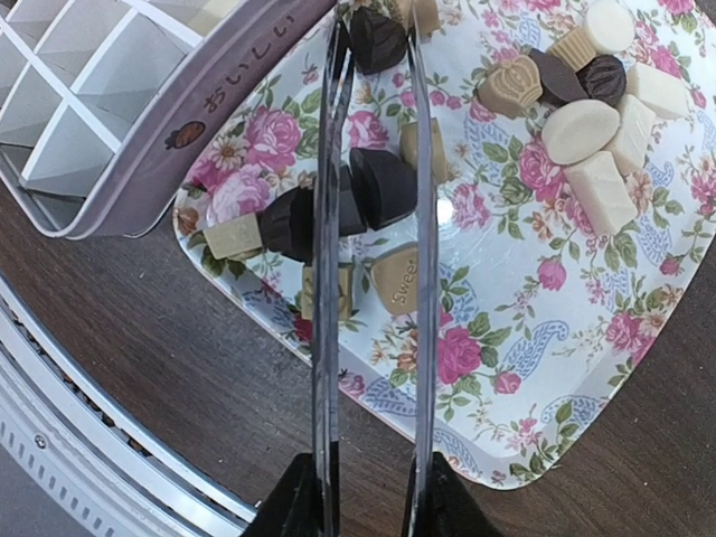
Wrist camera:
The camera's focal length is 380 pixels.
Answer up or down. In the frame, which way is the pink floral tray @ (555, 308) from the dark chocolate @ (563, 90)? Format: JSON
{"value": "down"}
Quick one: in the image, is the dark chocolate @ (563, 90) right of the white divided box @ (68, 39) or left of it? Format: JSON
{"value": "right"}
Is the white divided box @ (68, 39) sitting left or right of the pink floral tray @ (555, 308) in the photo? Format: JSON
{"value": "left"}
